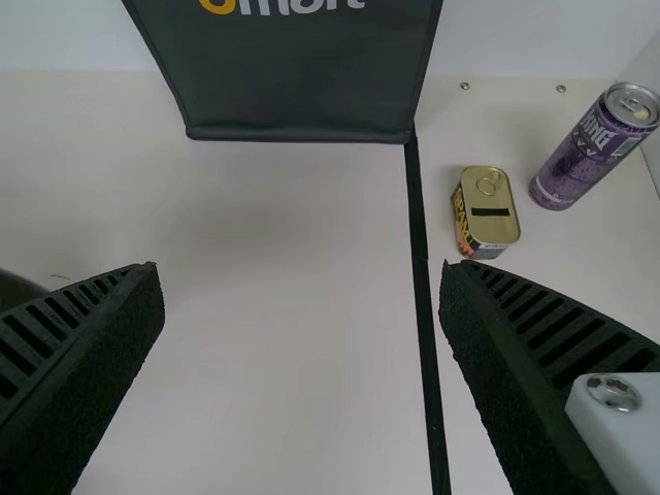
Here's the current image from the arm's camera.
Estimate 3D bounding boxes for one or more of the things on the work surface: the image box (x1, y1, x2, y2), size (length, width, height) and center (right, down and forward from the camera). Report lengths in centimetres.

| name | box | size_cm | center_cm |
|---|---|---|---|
| gold tin can | [452, 166, 521, 260] | [10.6, 6.3, 4.7] | [17.3, -3.4, 46.8] |

